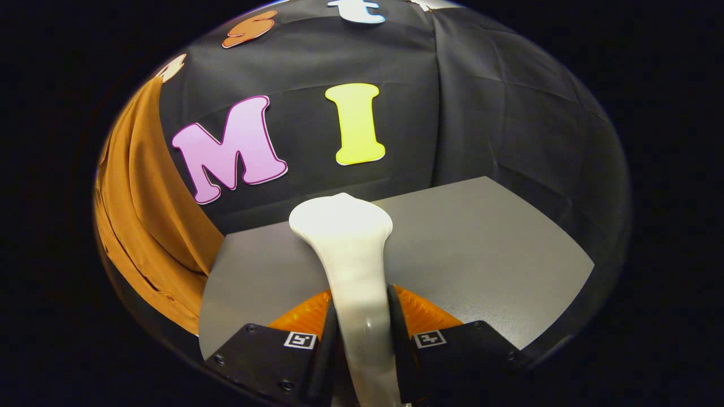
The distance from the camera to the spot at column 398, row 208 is 26.8 cm.
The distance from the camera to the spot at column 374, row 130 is 57.8 cm.
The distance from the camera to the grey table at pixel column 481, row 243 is 19.3 cm.
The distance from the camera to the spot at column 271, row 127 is 45.9 cm.
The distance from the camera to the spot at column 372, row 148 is 61.8 cm.
